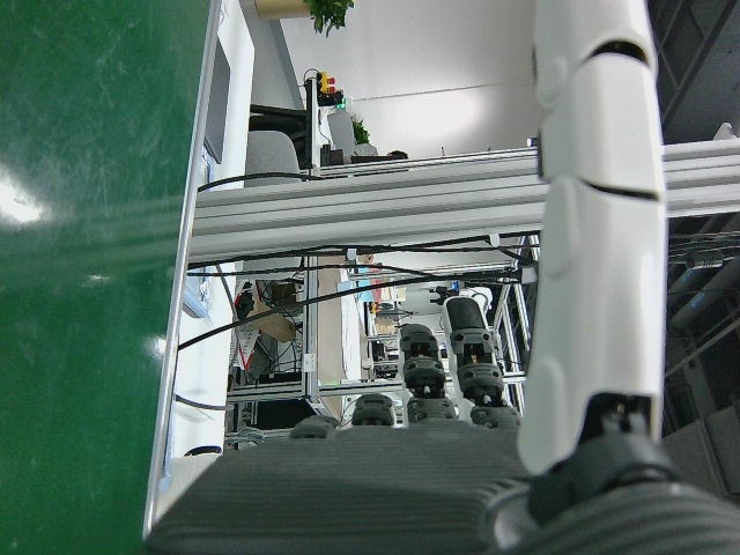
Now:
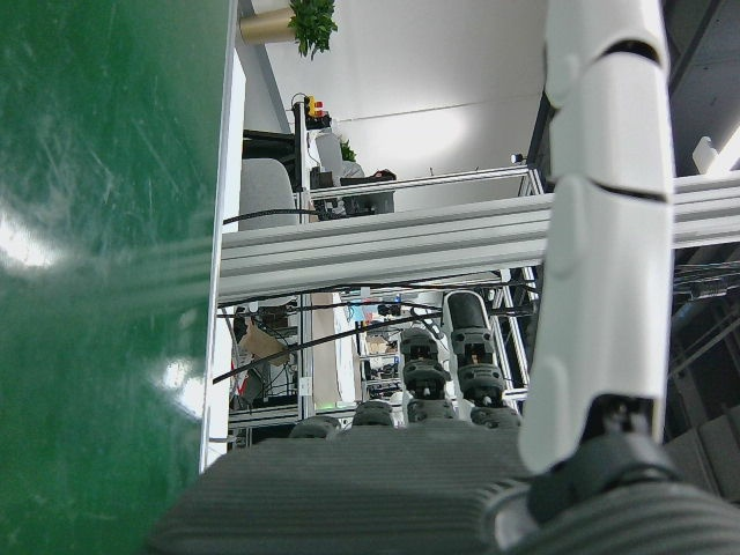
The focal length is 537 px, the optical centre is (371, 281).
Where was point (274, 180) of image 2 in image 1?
[280, 153]
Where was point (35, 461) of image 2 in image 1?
out of view
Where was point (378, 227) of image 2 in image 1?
[370, 187]
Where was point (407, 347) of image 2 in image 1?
moved
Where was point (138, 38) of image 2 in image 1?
out of view
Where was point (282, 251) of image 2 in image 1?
[271, 210]
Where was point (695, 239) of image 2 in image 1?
[696, 208]
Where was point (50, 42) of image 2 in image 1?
out of view
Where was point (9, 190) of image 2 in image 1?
out of view
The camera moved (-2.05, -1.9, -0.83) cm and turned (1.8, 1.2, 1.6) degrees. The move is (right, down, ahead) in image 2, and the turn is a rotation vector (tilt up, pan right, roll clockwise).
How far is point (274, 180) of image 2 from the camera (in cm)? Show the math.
In image 1: (280, 153)
Lens distortion: small
Without the rotation = (280, 153) rotated by (-1.8, -1.2, -1.6) degrees = (266, 173)
Parallax in x = 266 - 274 = -8 px, too small to triangulate
Depth by eye ≈ 156.5 cm
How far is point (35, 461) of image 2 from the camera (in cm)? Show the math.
In image 1: out of view, so can't triangulate
Depth by eye ≈ 14.9 cm
